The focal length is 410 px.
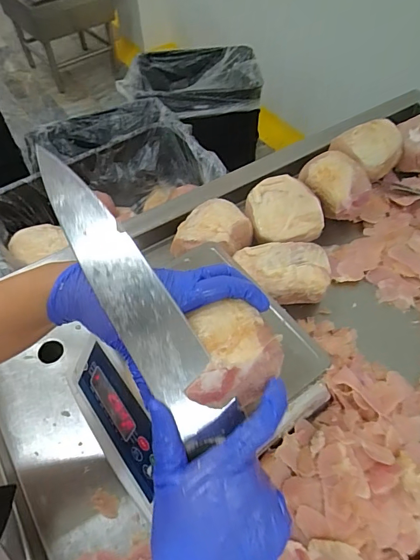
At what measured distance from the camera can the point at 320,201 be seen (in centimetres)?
68.5

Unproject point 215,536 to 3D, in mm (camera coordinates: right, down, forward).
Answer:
(4, 163, 258)

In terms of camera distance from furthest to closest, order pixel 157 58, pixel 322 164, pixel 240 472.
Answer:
pixel 157 58 > pixel 322 164 > pixel 240 472

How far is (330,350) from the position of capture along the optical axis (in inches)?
22.52

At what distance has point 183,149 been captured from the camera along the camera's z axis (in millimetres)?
1032

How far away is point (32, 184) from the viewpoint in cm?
93.9

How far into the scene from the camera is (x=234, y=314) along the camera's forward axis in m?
0.319

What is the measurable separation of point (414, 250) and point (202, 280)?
1.522 ft

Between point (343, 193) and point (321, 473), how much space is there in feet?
1.381

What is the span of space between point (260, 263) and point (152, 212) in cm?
21.8

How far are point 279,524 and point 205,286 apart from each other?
0.176m

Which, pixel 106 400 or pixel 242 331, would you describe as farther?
pixel 106 400

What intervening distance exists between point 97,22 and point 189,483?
2755 millimetres

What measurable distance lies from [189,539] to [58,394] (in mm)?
341

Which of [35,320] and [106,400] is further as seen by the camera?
[106,400]

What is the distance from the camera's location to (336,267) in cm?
66.2

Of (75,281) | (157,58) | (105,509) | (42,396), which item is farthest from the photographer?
(157,58)

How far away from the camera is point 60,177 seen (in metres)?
0.283

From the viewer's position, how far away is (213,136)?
5.746 ft

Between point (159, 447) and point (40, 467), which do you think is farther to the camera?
point (40, 467)

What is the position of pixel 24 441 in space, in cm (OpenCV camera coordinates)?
(-23.0, 20.0, 50.3)

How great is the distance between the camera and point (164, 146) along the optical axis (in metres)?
1.045

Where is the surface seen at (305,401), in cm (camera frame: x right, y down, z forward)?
(10.3, 13.1, 43.7)
